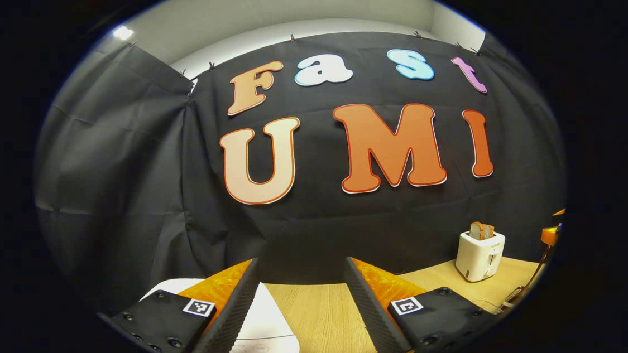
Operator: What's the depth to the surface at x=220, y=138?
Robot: 700 millimetres
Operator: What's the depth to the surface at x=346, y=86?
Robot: 584 millimetres
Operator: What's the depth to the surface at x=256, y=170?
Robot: 610 millimetres
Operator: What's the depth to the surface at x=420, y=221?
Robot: 517 millimetres
